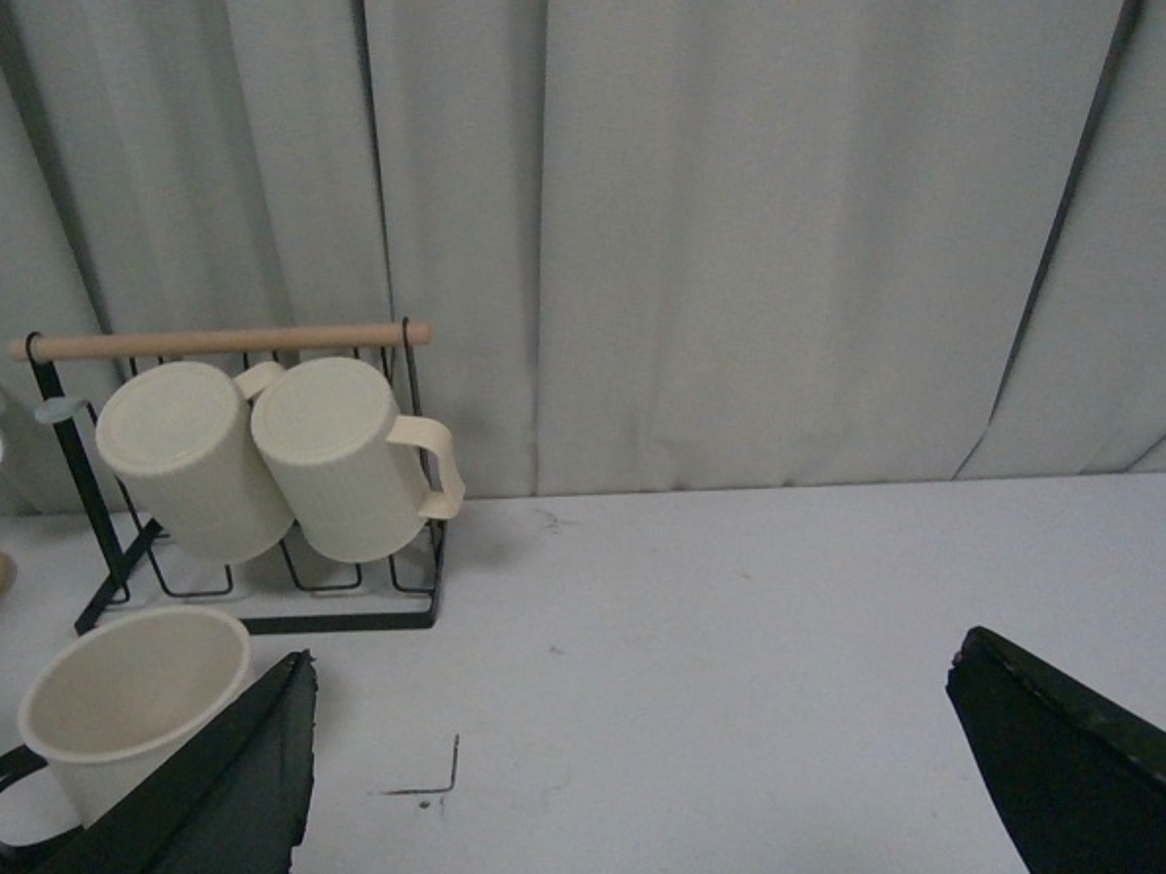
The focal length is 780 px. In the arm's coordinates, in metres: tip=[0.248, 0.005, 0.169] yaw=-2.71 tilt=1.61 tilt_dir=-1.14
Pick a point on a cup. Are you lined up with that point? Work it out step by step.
Cup: pixel (116, 708)
Going straight down, the gripper lands: below the picture
Gap right in the picture: about -0.220 m
Gap up in the picture: about 0.205 m
Picture right, in the arm's axes = (cos(yaw), sin(yaw)) = (cos(-2.71), sin(-2.71)) = (-0.908, -0.418)
Picture up, in the arm's axes = (-sin(yaw), cos(yaw)) = (0.418, -0.908)
Move = gap right * picture right + gap up * picture up = -0.220 * (-0.908, -0.418) + 0.205 * (0.418, -0.908) = (0.285, -0.094) m
New position = tip + move = (0.248, 0.005) + (0.285, -0.094) = (0.533, -0.089) m
Length of the move = sqrt(0.285^2 + (-0.094)^2) = 0.300 m
Lined up (within 0.02 m)? 0.300 >= 0.02, so no
